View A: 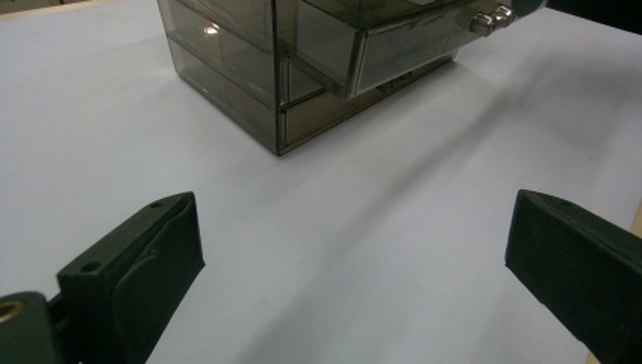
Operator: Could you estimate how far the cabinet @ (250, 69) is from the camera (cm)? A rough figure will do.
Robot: 19 cm
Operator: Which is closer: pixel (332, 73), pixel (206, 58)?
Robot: pixel (332, 73)
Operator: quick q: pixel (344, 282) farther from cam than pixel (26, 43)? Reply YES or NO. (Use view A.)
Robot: NO
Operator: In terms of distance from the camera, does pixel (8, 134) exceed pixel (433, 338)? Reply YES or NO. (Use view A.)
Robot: YES
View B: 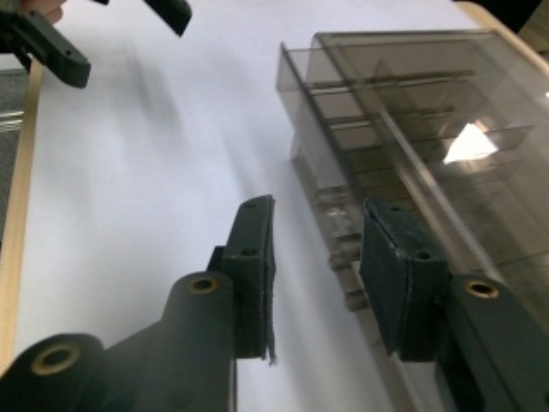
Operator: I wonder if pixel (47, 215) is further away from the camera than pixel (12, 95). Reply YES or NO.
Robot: NO
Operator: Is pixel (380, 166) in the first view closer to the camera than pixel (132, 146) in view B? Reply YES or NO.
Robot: YES
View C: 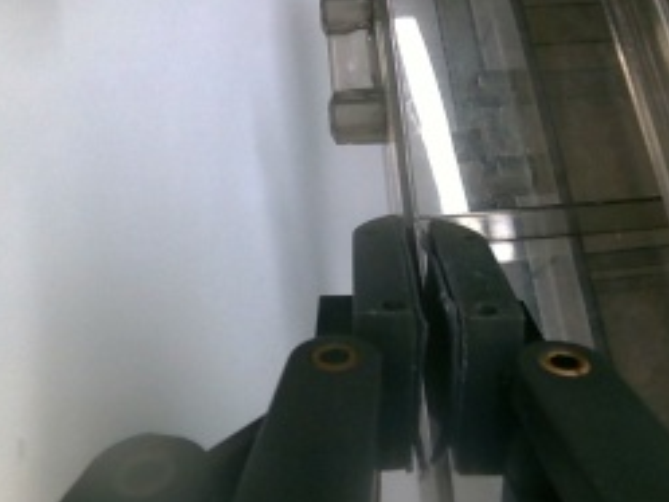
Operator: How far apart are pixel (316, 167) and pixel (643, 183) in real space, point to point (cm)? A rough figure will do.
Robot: 11 cm
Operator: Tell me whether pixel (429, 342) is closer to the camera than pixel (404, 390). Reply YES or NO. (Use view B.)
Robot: YES
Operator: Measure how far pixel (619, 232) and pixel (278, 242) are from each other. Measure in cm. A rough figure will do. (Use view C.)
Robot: 11 cm
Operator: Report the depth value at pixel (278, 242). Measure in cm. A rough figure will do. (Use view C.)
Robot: 20 cm
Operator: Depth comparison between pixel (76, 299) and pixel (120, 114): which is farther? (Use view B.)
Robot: pixel (120, 114)
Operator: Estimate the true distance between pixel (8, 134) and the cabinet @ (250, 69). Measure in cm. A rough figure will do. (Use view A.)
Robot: 16 cm
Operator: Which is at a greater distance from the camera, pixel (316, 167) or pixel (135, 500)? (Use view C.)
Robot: pixel (316, 167)
